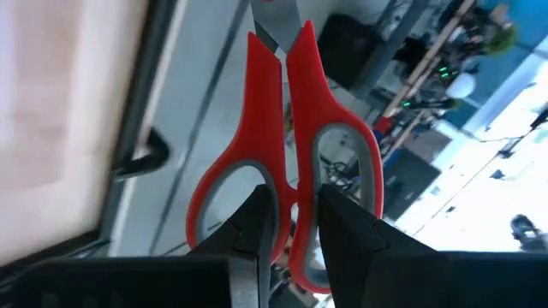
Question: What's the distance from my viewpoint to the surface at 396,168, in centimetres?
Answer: ~254.3 cm

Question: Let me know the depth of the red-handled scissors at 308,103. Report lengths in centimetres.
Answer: ~9.8 cm

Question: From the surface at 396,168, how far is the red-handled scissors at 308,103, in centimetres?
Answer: ~268.5 cm

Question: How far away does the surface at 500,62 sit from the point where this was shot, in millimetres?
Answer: ~3164 mm

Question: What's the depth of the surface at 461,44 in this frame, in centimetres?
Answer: ~191.0 cm

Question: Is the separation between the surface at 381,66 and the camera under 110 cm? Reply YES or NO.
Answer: NO

